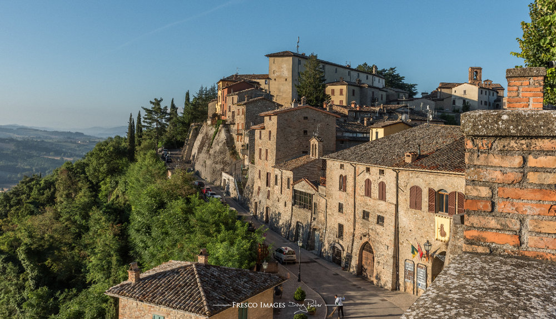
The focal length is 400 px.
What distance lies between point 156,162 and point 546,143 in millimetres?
52438

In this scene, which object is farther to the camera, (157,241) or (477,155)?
(157,241)

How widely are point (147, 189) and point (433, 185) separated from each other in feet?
89.2

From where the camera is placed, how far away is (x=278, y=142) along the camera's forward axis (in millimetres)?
43531

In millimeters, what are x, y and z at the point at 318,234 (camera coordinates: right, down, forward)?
(3648, 6743, 36344)

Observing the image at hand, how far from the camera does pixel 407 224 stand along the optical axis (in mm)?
27000

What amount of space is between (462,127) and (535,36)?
16.4 metres

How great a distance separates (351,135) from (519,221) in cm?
4317

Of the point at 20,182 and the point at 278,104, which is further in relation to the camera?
the point at 20,182

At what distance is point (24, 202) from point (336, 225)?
5686cm

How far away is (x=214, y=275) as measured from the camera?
65.9 feet

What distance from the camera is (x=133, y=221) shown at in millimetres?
39969

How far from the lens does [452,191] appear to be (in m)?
23.8

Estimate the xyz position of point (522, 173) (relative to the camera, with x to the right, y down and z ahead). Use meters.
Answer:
(2.22, 0.13, 3.64)

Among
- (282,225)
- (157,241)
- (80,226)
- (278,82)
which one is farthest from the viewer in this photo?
(278,82)

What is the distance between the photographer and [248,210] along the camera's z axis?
161 ft

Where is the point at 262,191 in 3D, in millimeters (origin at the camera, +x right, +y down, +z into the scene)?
(-1834, 3667, 46469)

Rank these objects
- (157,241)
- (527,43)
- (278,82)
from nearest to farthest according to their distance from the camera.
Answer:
(527,43)
(157,241)
(278,82)

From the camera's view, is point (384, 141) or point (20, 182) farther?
point (20, 182)

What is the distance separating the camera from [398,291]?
27.6 m

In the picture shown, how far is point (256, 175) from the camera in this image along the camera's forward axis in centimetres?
4869

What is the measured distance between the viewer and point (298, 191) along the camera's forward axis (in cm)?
3919

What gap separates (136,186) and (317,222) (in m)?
22.3
